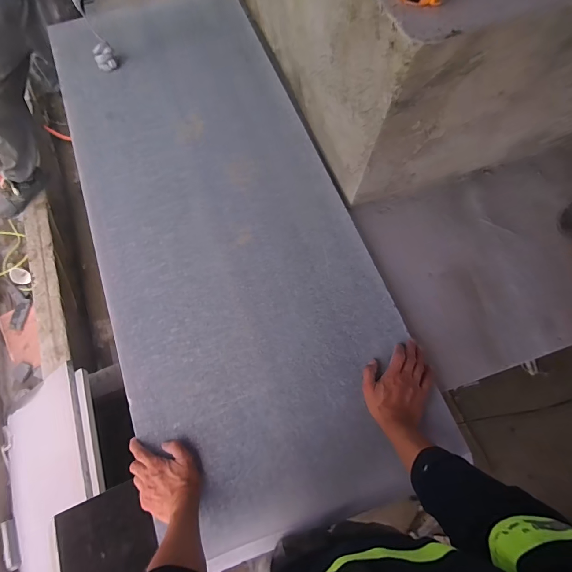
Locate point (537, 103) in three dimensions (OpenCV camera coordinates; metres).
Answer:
(0.530, -0.383, 0.751)

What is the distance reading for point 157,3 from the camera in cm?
115.5

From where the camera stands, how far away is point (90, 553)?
738 millimetres

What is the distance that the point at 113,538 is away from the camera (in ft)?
2.73

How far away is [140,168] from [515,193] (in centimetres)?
97.2

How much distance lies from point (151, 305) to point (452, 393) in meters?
1.32

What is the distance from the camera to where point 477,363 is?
2.439ft

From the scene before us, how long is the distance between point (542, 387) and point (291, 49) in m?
1.66

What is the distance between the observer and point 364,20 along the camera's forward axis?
57.2 cm

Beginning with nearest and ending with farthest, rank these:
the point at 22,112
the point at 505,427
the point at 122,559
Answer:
the point at 122,559 < the point at 22,112 < the point at 505,427

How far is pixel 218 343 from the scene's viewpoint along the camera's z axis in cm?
67.8

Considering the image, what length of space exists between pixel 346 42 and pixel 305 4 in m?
0.21

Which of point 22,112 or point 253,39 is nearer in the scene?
point 253,39

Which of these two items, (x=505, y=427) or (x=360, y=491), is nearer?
(x=360, y=491)

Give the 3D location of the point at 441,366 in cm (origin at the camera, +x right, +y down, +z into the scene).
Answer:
(35.6, 18.9, 76.0)

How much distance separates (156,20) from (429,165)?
102.0cm

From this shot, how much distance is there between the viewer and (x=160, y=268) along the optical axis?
74.6 centimetres

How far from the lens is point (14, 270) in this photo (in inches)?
62.82

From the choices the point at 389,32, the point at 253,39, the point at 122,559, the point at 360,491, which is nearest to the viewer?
the point at 389,32

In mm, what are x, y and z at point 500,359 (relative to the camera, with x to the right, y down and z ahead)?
(476, 168, 743)

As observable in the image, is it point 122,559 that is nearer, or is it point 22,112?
point 122,559

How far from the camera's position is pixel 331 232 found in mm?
800

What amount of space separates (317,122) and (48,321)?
129.2 cm
